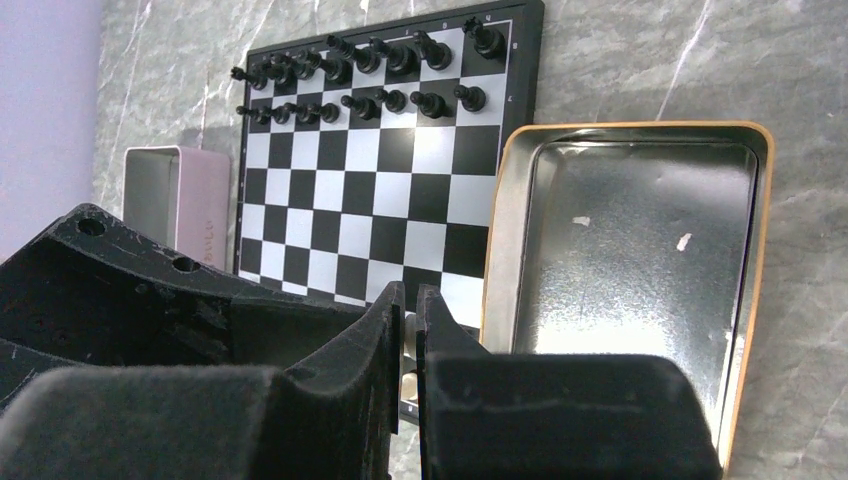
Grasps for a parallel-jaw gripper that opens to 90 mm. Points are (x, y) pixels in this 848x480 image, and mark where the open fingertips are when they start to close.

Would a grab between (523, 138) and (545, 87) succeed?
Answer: No

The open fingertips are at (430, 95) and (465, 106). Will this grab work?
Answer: No

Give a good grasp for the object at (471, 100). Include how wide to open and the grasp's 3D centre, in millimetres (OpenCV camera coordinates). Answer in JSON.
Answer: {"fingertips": [[449, 98], [496, 99]], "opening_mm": 33, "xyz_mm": [26, -87, 272]}

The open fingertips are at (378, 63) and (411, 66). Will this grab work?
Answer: Yes

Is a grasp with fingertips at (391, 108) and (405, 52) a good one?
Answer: No

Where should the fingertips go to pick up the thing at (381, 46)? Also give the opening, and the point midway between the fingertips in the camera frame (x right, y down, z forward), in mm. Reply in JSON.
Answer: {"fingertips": [[388, 89], [408, 24]], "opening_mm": 45, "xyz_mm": [-23, -125, 300]}

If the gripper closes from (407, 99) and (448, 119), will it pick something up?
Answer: Yes

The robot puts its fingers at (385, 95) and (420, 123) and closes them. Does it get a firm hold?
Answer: No

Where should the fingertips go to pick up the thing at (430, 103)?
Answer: [[419, 130], [444, 80]]

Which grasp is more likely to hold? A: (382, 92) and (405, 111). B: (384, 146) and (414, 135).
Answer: A

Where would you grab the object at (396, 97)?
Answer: [[378, 103], [411, 99]]

